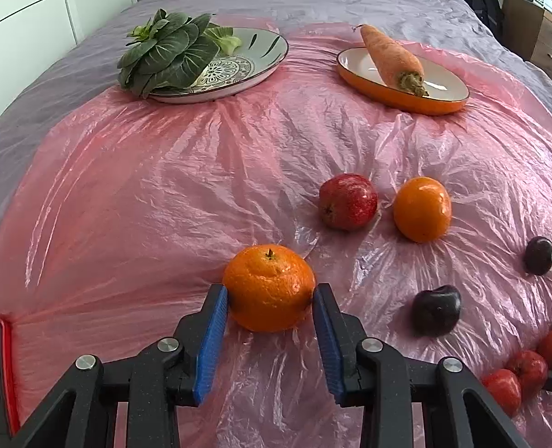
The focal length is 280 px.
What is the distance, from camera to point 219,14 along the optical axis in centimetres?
43.5

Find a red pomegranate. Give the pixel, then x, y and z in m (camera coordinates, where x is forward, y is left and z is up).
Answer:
(347, 201), at (0.154, -0.040, 0.013)

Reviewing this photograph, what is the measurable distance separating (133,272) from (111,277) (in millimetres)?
14

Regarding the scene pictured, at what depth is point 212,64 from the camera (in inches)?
12.64

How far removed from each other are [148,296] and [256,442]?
89mm

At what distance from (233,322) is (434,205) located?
0.426ft

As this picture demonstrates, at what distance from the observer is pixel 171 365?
0.236ft

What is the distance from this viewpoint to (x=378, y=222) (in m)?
0.17

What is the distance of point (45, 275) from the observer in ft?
0.43

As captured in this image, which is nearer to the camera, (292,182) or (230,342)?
(230,342)

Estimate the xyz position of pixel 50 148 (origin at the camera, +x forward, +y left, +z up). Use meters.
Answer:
(0.169, 0.183, 0.061)

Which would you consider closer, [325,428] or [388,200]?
[325,428]

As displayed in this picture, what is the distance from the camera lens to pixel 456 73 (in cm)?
30.9

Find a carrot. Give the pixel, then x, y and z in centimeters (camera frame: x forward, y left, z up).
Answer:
(392, 55), at (24.7, -12.9, 18.3)

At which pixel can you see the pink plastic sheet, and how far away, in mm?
(128, 208), 158 mm

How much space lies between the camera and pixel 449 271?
0.15m

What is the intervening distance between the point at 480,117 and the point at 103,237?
0.38 meters

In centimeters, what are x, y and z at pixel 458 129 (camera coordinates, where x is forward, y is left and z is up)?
(22.2, -17.9, 9.1)

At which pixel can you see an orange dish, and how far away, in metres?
(421, 104), 0.236 metres

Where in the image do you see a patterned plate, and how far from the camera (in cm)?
(247,57), 32.9 cm

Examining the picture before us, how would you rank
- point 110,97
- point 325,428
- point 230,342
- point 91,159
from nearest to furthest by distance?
point 325,428 → point 230,342 → point 91,159 → point 110,97

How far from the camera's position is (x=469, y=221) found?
0.16 m
